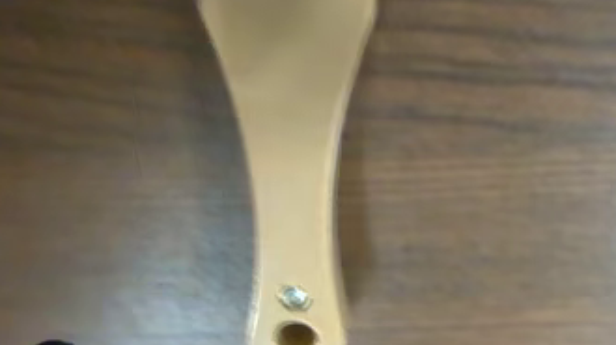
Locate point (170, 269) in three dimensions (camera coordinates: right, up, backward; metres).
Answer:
(-0.037, -0.026, -0.171)

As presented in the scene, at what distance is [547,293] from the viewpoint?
6.25 inches

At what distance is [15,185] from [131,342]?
0.06m

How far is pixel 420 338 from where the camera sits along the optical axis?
0.560 feet

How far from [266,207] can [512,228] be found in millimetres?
63

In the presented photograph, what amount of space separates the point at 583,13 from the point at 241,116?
0.252ft

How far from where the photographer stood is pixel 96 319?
0.597ft

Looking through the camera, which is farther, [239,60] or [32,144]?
[32,144]

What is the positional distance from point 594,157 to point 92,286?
0.454ft

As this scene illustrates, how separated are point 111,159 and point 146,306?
46 mm

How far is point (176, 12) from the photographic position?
0.14 meters

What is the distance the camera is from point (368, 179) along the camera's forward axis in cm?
15.0

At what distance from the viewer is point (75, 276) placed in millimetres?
176

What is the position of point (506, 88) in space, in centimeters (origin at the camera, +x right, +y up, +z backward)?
(4.6, 1.9, -13.5)

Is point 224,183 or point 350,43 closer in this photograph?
point 350,43

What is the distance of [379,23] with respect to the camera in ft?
0.43

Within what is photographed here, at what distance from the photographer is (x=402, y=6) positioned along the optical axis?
0.13 m

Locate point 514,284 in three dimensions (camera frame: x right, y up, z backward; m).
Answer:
(0.056, -0.030, -0.159)

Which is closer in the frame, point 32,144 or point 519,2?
point 519,2

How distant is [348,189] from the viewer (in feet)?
0.50

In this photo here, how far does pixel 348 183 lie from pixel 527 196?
45mm
